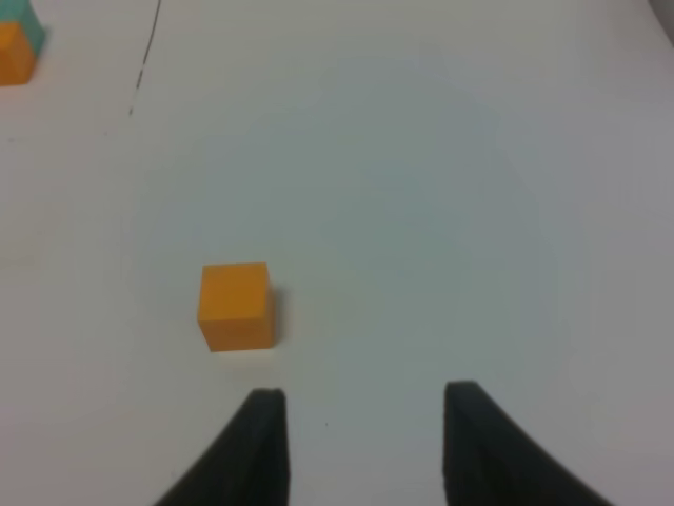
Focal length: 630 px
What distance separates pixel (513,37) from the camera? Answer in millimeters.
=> Approximately 597 millimeters
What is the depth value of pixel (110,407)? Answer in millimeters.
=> Approximately 381 millimeters
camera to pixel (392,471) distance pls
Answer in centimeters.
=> Approximately 34.8 centimeters
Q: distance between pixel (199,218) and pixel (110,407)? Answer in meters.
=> Approximately 0.153 meters
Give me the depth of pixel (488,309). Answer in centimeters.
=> Approximately 41.0 centimeters
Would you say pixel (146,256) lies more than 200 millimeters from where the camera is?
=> Yep
